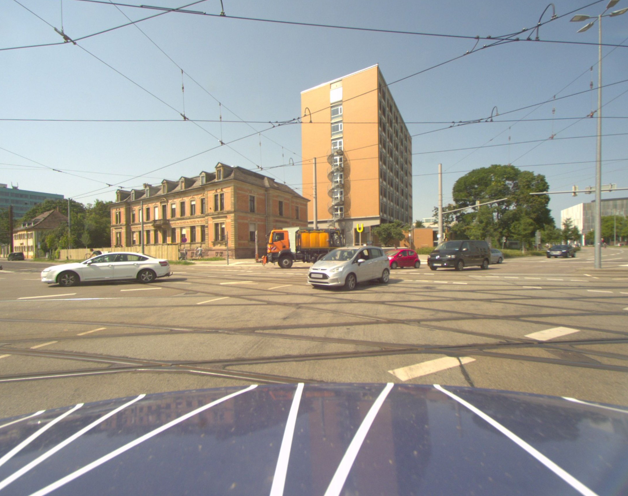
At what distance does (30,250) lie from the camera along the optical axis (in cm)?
6307

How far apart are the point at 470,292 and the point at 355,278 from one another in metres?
3.72

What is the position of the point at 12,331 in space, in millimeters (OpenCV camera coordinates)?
(-6319, 1745, 5197)

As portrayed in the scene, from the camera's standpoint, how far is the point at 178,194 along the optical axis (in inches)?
1681

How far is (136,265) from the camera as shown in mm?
11412

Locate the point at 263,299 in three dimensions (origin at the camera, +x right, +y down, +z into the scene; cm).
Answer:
(-161, 164, 823)

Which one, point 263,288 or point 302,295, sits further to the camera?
point 263,288

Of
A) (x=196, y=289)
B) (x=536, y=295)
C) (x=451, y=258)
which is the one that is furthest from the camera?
(x=451, y=258)

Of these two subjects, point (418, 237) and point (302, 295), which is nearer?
point (302, 295)

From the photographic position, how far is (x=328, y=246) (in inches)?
823

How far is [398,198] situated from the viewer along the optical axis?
7266 cm

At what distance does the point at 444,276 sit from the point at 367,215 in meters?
42.5

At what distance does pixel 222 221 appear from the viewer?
36667 mm

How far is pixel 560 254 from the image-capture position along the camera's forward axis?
3332cm

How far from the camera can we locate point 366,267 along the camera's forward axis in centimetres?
1004

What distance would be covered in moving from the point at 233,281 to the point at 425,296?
8.54m

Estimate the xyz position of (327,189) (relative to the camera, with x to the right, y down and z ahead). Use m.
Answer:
(2.77, -12.95, 59.61)

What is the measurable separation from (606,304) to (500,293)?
7.38 ft

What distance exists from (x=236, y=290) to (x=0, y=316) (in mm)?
6367

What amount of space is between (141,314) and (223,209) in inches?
1270

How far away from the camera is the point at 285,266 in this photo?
20200 mm

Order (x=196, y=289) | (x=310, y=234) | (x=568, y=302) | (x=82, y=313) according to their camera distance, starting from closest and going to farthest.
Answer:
(x=82, y=313) → (x=568, y=302) → (x=196, y=289) → (x=310, y=234)

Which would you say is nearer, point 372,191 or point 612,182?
point 612,182
